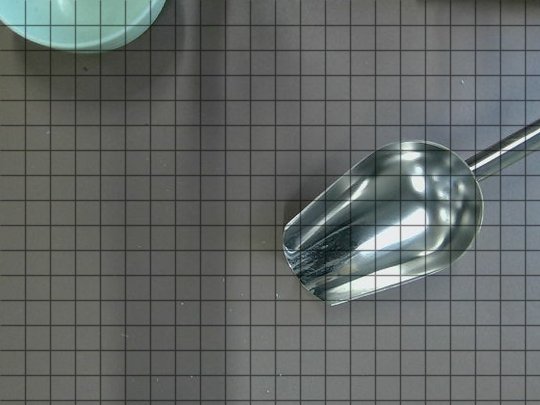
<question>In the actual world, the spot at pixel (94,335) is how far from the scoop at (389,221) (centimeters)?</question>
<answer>~24.5 cm</answer>
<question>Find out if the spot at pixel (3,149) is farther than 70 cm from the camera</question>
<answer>no</answer>
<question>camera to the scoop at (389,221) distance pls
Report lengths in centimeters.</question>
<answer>~32.6 cm</answer>
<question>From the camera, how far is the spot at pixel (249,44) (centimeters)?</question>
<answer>~35.6 cm</answer>
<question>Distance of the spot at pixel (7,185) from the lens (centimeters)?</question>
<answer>~35.9 cm</answer>
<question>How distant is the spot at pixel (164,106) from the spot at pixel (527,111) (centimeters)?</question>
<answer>~28.9 cm</answer>
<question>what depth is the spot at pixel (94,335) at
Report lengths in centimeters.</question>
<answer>~35.4 cm</answer>
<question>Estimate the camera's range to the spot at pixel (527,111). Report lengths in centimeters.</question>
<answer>~34.9 cm</answer>
